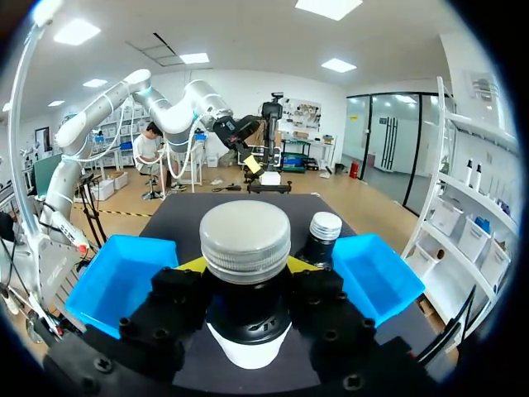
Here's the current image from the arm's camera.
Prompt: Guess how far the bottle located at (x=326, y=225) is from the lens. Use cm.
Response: 19.2

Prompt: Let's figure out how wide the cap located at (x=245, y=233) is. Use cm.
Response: 4.2

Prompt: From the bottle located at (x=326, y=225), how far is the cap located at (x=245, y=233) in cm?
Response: 14.7

